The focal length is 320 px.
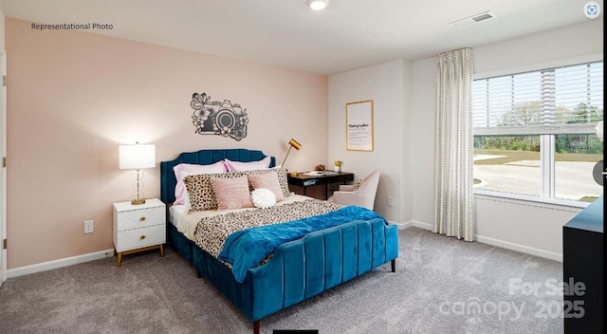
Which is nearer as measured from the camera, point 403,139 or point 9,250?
point 9,250

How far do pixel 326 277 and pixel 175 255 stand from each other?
6.30 feet

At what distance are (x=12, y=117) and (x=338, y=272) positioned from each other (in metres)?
3.27

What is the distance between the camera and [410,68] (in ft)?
15.0

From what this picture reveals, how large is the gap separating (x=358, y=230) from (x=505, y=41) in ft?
9.48

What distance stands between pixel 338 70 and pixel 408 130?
4.86ft

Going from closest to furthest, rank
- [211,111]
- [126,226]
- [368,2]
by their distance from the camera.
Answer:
[368,2] → [126,226] → [211,111]

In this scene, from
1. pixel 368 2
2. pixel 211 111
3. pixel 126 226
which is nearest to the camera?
pixel 368 2

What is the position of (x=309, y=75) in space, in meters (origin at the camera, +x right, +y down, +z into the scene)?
(0.10, -1.51, 5.28)

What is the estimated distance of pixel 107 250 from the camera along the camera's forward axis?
351 centimetres

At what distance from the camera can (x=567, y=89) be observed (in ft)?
10.8

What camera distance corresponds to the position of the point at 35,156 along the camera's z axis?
10.1 feet

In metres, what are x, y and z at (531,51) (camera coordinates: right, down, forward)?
(2.49, -1.26, 3.49)

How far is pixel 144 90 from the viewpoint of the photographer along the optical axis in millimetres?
3680

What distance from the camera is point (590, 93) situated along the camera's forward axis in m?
3.15

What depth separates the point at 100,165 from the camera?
344 cm

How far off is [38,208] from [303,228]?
2.66 metres

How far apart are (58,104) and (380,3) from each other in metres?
3.23

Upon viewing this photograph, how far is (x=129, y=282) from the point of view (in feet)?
9.50

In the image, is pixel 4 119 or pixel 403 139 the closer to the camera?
pixel 4 119

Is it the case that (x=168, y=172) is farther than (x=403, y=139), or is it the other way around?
(x=403, y=139)

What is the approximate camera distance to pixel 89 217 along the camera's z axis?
3396 millimetres

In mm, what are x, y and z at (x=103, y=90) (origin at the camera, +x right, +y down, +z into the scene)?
(-2141, -819, 3422)
